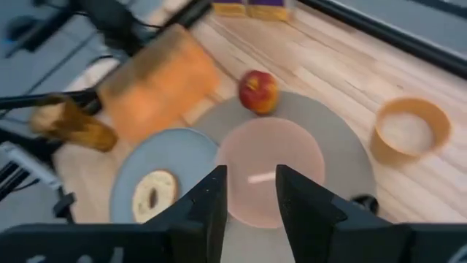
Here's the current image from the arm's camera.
Question: Say left or right: where is the red apple relative to the gripper in the picture?
Answer: Right.

Question: The gripper won't move. Which way, right or left in this image, does the small orange cup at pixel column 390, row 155 have to travel to get in line with it?
Answer: Left.

Question: Which way, left or right, should the grey plate at pixel column 179, row 150 be dragged across the image to reach the red apple?
Answer: Right.

Question: For reaching the red apple, does the grey plate at pixel column 179, row 150 go up or down in the picture?
Answer: Up.

